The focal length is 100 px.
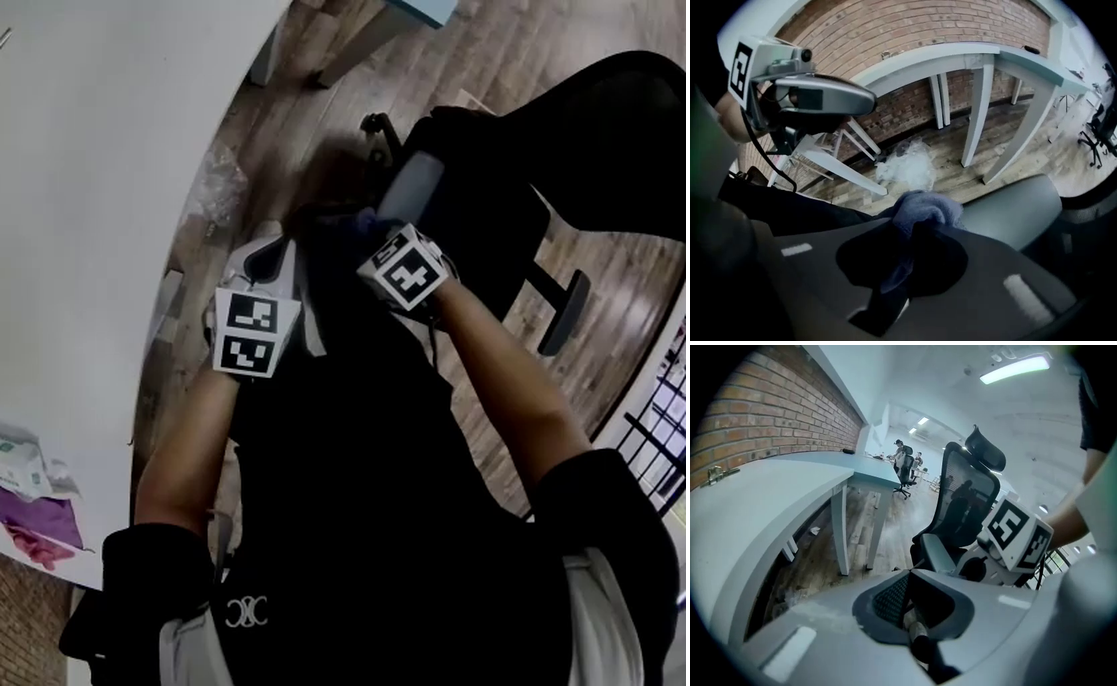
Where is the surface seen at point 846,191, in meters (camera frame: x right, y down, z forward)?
(-0.686, 0.240, 1.089)

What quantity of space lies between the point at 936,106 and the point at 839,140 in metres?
0.83

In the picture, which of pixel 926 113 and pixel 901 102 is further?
pixel 926 113

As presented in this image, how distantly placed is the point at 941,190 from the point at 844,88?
79.6cm

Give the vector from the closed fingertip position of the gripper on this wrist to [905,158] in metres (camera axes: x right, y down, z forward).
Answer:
(0.014, -0.161, 0.765)

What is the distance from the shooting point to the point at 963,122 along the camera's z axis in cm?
93.6

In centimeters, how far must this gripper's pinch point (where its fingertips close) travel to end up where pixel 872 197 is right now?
89.0

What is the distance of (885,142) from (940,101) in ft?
2.29

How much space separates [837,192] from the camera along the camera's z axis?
1.14 m

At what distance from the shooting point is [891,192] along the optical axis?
0.88 metres

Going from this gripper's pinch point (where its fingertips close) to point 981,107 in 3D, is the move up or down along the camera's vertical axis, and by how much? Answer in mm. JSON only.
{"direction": "up", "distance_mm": 309}

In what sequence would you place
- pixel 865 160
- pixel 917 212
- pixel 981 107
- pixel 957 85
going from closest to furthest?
pixel 917 212, pixel 981 107, pixel 957 85, pixel 865 160

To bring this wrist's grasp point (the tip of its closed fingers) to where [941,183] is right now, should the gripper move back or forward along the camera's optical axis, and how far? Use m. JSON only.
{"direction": "forward", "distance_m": 0.664}

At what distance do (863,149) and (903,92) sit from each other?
64.1 cm

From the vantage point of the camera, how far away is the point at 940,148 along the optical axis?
90.6cm

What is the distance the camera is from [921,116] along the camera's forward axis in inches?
36.55

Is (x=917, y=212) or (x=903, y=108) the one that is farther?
(x=903, y=108)

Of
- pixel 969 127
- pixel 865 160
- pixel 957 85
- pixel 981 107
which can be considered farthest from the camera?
pixel 865 160

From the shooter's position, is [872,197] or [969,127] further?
[872,197]

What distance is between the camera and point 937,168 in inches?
32.85

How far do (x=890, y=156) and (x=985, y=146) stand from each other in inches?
34.52

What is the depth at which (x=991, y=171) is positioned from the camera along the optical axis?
509mm

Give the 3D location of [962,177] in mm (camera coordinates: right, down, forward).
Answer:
(456, 54, 728)

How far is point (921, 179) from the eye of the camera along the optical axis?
80.9 cm

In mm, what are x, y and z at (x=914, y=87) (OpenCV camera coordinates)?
(82, -676, 675)

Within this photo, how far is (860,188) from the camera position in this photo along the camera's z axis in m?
1.02

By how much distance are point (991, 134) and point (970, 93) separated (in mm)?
462
